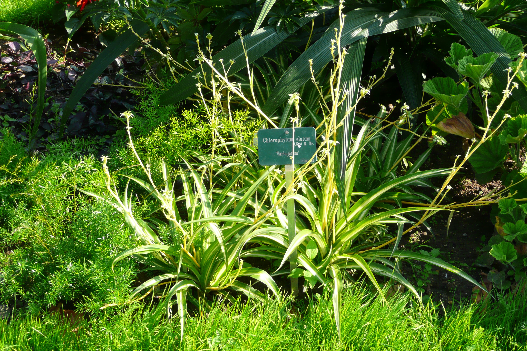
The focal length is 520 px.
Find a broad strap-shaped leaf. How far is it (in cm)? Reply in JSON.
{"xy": [349, 35], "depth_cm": 130.1}
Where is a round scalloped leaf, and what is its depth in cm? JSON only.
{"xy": [488, 155], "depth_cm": 126.8}
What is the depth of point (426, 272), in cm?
128.4
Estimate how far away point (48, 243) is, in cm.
114.4
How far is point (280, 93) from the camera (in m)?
1.262
